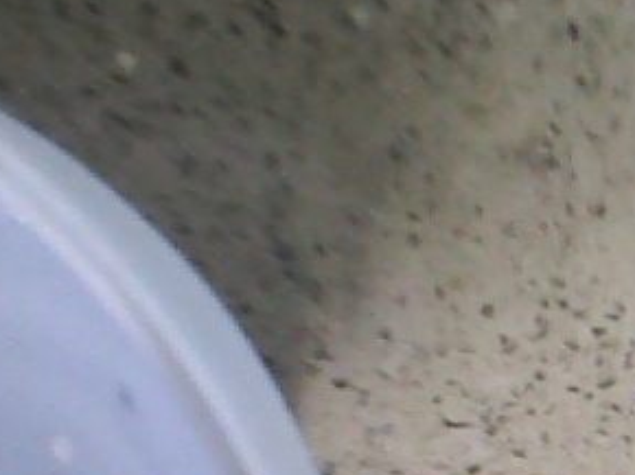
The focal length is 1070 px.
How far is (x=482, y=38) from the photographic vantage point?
0.159 m

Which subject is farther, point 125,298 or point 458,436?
point 458,436

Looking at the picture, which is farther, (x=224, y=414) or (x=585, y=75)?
(x=585, y=75)

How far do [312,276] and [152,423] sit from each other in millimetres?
36

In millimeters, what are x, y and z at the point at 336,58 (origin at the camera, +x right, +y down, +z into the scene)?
(3, -27, 163)

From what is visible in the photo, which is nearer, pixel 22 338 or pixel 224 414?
pixel 224 414

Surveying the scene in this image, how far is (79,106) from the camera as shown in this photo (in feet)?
0.554

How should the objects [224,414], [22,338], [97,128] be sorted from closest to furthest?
[224,414]
[22,338]
[97,128]

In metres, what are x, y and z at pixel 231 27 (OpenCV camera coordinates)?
(-0.013, -0.032, 0.165)

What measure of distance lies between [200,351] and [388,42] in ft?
0.193

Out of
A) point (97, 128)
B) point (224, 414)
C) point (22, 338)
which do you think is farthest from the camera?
point (97, 128)

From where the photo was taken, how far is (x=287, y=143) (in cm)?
16.4

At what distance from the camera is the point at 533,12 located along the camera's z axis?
0.518ft

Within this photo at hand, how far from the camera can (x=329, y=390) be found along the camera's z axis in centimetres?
16.5

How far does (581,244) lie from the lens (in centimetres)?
15.8

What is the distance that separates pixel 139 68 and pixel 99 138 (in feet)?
0.041

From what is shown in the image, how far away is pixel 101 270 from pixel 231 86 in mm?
48

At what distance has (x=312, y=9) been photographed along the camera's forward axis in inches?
6.42

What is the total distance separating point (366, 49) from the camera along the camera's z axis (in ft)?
0.531

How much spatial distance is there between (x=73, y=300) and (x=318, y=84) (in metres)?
0.050

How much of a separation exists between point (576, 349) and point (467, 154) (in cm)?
3.3

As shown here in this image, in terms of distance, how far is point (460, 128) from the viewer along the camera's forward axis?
16.0cm

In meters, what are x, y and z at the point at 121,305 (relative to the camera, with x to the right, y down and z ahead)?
(-0.023, 0.008, 0.127)
